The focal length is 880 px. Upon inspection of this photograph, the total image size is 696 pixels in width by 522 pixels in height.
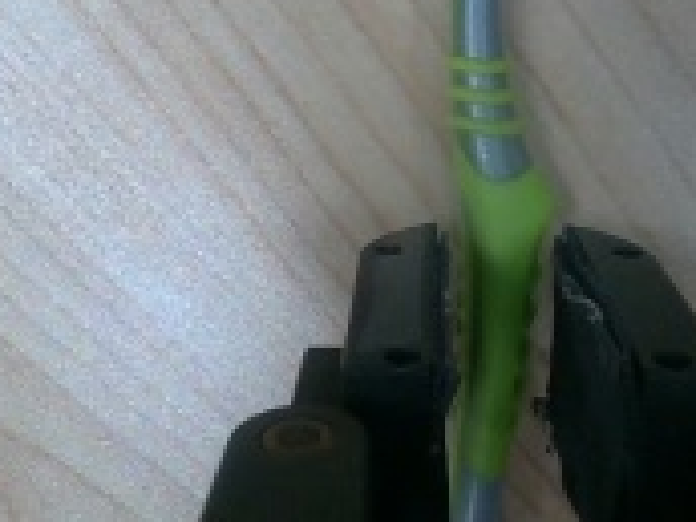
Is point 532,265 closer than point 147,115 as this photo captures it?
Yes

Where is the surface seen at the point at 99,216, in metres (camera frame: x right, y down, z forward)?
(-0.032, -0.006, 0.116)

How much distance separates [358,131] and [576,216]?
30 millimetres

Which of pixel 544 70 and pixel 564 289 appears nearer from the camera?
pixel 564 289

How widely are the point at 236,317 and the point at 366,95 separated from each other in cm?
3.4

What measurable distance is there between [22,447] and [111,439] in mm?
12

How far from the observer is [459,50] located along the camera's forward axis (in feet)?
0.336

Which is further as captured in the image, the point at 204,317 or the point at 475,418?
the point at 204,317

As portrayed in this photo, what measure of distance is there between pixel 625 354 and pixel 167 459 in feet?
0.231

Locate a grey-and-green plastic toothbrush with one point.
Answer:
(487, 265)

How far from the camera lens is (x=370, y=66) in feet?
0.362

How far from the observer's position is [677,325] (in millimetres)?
76

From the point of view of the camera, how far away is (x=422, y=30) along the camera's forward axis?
10.9 cm

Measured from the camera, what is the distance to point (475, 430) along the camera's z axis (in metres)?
0.096

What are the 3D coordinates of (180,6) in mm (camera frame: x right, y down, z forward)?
(-20, -31, 110)

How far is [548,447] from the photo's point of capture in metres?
0.117

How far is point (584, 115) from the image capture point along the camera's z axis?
4.33 inches

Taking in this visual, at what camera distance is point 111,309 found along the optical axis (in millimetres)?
118
